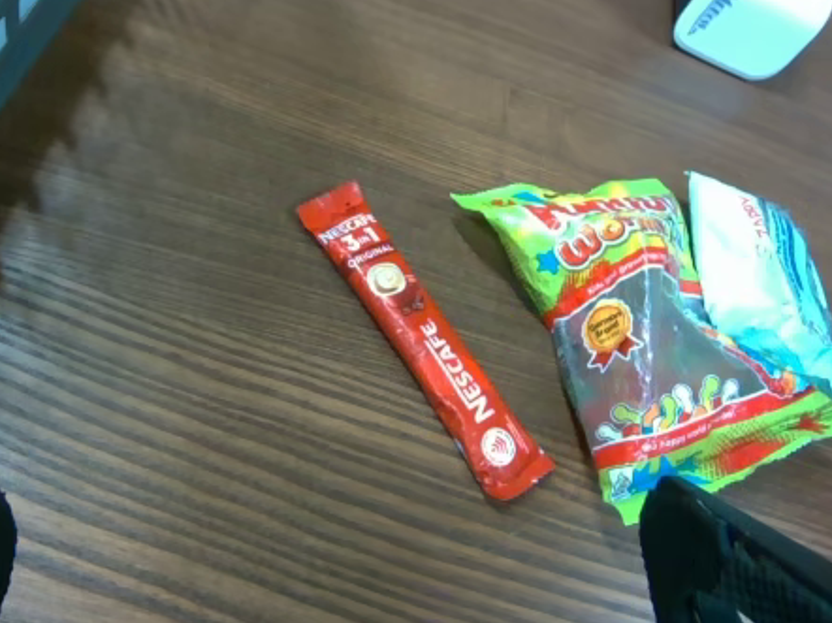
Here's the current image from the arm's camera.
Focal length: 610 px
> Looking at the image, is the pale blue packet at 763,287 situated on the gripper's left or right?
Right.
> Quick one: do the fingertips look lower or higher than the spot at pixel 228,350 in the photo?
Lower.
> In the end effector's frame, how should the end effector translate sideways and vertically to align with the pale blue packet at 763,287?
21.4 cm to the right and 5.5 cm down.
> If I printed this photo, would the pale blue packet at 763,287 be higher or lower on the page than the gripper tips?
Higher.
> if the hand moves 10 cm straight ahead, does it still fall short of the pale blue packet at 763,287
Yes.
